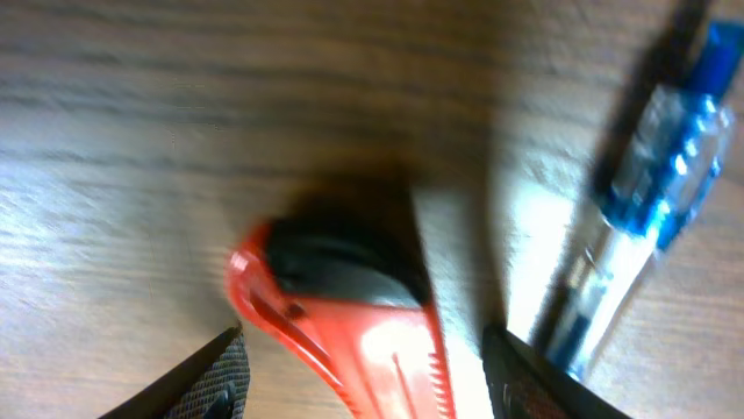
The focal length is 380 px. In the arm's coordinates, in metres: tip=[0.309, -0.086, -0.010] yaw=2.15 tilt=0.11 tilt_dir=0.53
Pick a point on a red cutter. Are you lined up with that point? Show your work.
Red cutter: at (384, 332)
Where the gripper would land: (367, 347)
Error right in the image: about 0.004 m
Error up in the image: about 0.015 m
Image right, in the arm's axes = (cos(yaw), sin(yaw)) = (cos(2.15), sin(2.15)) = (-0.547, 0.837)
Image up, in the arm's axes = (-sin(yaw), cos(yaw)) = (-0.837, -0.547)
Move = error right * image right + error up * image up = 0.004 * (-0.547, 0.837) + 0.015 * (-0.837, -0.547) = (-0.015, -0.005) m
New position = tip + move = (0.309, -0.086) + (-0.015, -0.005) = (0.294, -0.091) m
Distance to move = sqrt((-0.015)^2 + (-0.005)^2) = 0.016 m
Lined up (within 0.02 m)? 0.016 < 0.02, so yes
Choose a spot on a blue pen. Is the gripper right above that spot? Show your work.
Blue pen: at (634, 199)
Where the gripper would land: (367, 347)
Error right in the image: about 0.048 m
Error up in the image: about 0.045 m
Image right, in the arm's axes = (cos(yaw), sin(yaw)) = (cos(2.15), sin(2.15)) = (-0.547, 0.837)
Image up, in the arm's axes = (-sin(yaw), cos(yaw)) = (-0.837, -0.547)
Move = error right * image right + error up * image up = 0.048 * (-0.547, 0.837) + 0.045 * (-0.837, -0.547) = (-0.064, 0.016) m
New position = tip + move = (0.309, -0.086) + (-0.064, 0.016) = (0.245, -0.070) m
Distance to move = sqrt((-0.064)^2 + 0.016^2) = 0.066 m
Lined up (within 0.02 m)? 0.066 >= 0.02, so no
